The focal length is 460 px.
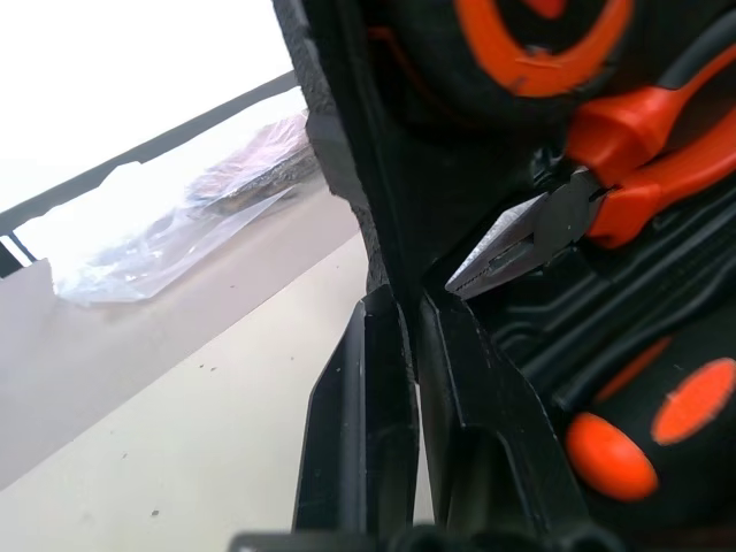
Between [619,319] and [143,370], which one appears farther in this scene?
[143,370]

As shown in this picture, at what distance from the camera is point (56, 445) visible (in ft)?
0.762

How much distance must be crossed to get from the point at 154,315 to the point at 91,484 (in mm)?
134

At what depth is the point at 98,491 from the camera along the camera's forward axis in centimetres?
19.4

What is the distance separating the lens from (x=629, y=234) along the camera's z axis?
0.128 metres

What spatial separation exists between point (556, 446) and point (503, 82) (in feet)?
0.199

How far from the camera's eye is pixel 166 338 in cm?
28.3

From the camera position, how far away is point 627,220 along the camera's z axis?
0.408 ft

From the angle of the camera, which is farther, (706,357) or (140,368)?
(140,368)

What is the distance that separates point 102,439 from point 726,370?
0.253 metres

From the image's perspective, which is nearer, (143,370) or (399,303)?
(399,303)

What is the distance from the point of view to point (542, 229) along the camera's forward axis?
0.114 m

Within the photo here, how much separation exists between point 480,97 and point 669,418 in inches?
3.47

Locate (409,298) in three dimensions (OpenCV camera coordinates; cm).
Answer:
(0.9, 0.4, 9.1)

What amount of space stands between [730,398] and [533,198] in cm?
6.8

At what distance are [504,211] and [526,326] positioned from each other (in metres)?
0.042

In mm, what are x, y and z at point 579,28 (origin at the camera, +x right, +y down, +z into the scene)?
(39, -46, 84)

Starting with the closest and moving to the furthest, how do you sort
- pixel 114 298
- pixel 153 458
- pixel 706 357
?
pixel 706 357
pixel 153 458
pixel 114 298

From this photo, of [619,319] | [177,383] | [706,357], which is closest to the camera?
[706,357]

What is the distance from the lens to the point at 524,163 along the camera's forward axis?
10.7 centimetres

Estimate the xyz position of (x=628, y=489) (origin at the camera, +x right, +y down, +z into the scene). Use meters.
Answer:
(0.059, 0.049, 0.102)

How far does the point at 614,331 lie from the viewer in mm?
132

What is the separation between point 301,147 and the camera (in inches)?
16.05
